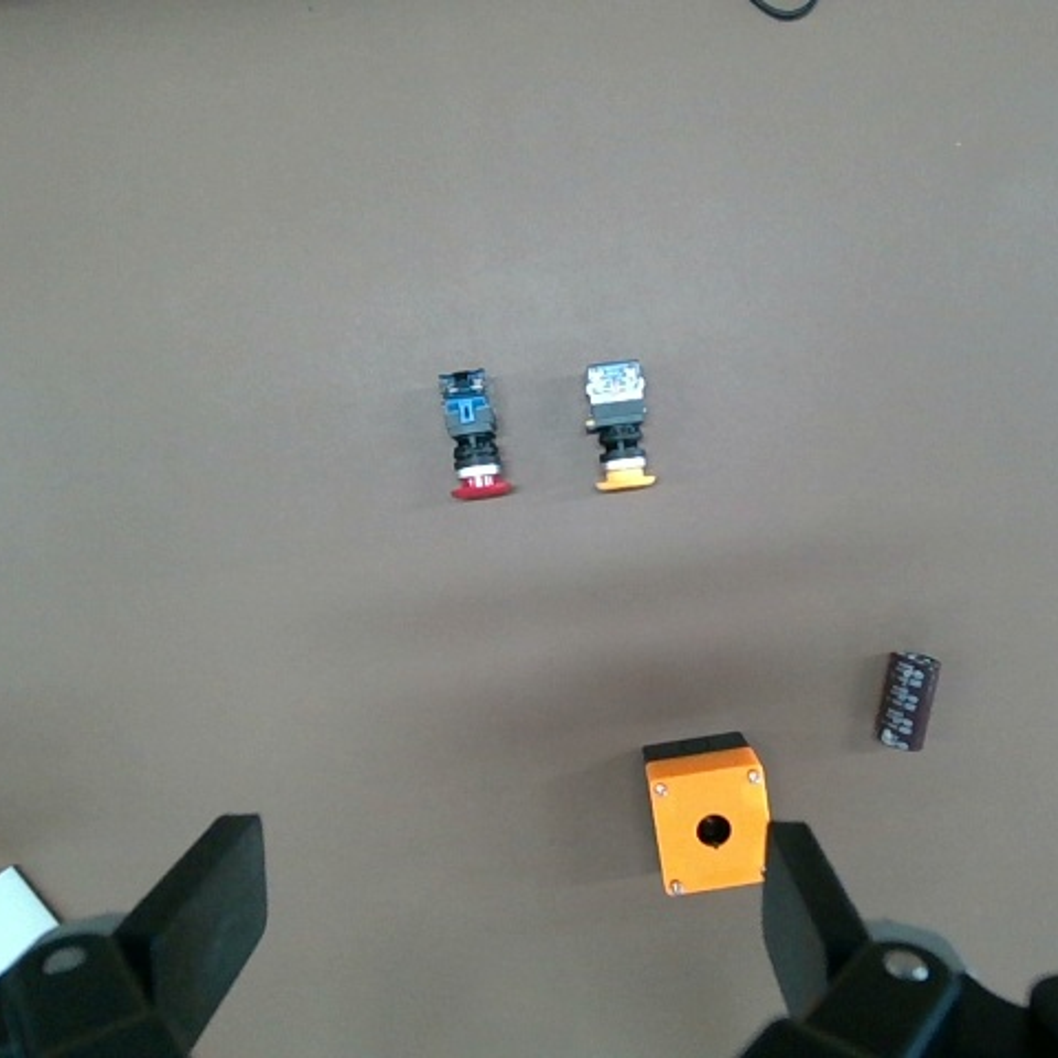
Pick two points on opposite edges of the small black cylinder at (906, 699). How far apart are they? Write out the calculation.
True span: about 6.5 cm
Opposite edges: (897, 747), (917, 652)
Apparent span = sqrt((917 - 897)^2 + (747 - 652)^2) = 97 px
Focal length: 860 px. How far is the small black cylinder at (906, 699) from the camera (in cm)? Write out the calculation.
Distance = focal length * true span / apparent span = 860 * 6.5 / 97 = 57.6 cm
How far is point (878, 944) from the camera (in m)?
0.110
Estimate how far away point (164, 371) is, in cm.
56.5
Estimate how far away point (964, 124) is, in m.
0.548
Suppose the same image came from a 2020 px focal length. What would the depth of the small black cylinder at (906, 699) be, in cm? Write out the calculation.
Distance = focal length * true span / apparent span = 2020 * 6.5 / 97 = 135.4 cm
